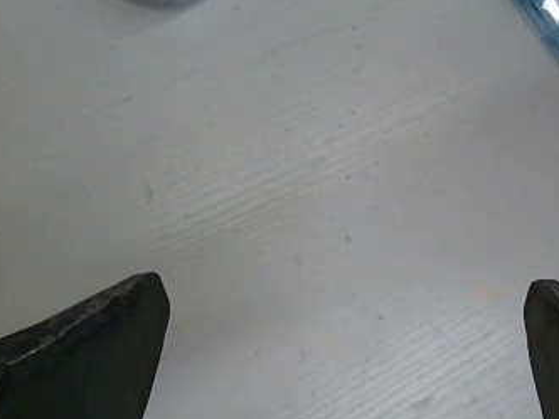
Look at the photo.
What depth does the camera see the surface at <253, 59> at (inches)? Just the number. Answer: 11.9
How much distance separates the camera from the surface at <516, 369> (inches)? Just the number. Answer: 11.9
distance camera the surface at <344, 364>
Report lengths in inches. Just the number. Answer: 11.6
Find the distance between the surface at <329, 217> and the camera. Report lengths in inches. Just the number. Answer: 11.8
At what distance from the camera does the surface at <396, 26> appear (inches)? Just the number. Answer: 12.3
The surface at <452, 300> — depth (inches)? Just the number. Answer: 11.9
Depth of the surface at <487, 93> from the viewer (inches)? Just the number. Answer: 12.4
